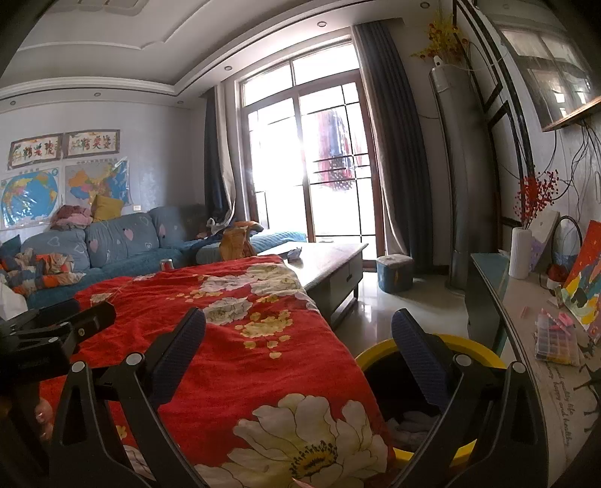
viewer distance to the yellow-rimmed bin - 1.1ft
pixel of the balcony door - column 331, row 158
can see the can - yes
